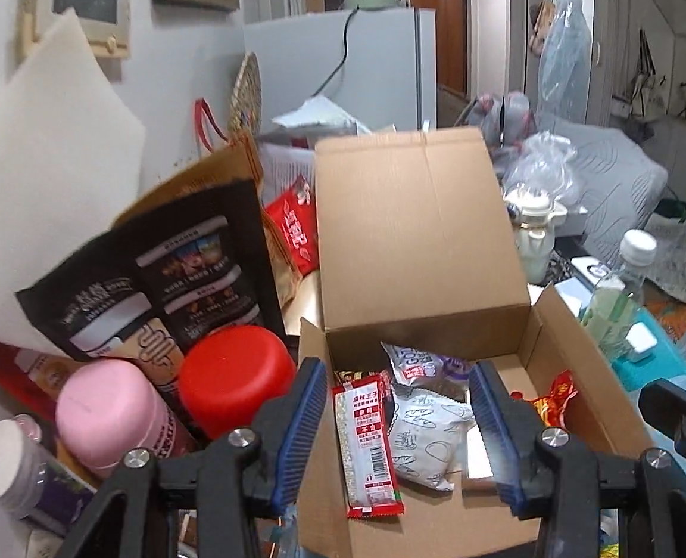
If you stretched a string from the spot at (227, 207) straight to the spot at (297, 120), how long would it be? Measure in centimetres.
I get 40.4 centimetres.
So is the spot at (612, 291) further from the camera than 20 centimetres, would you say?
yep
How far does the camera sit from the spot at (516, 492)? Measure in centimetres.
The spot at (516, 492) sits about 6.1 centimetres away.
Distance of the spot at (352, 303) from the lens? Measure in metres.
Maybe 0.381 metres.
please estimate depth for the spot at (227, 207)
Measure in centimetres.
Looks like 28.7 centimetres.
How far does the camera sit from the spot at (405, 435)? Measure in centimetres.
Depth: 30.3 centimetres.
